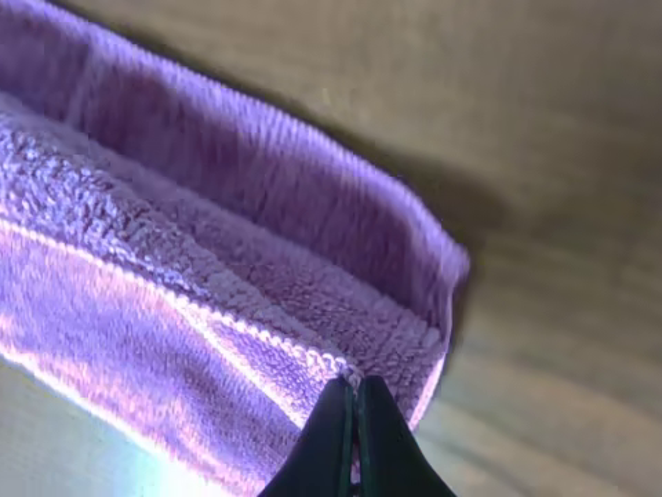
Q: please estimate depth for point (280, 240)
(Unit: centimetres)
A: approx. 15.2 cm
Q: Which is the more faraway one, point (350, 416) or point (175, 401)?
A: point (175, 401)
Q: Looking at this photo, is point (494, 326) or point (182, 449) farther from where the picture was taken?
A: point (182, 449)
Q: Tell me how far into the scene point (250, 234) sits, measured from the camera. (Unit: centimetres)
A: approx. 15.3 cm
